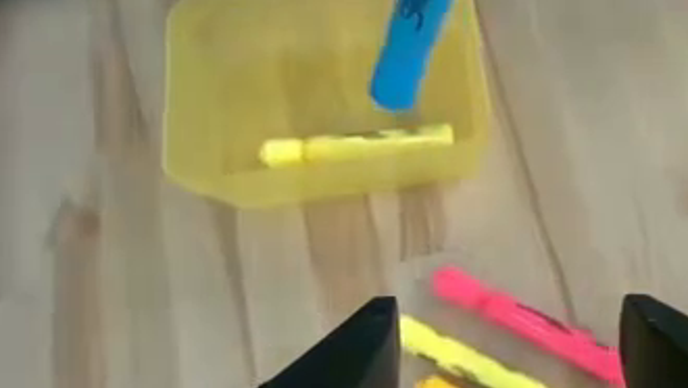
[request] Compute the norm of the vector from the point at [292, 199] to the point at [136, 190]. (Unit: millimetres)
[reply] 111 mm
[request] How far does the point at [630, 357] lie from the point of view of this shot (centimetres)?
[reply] 9.5 cm
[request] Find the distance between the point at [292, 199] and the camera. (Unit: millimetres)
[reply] 436 mm
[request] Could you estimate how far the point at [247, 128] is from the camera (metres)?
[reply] 0.468 m
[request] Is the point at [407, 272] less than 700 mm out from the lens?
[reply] Yes
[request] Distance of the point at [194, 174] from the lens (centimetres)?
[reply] 41.7 cm
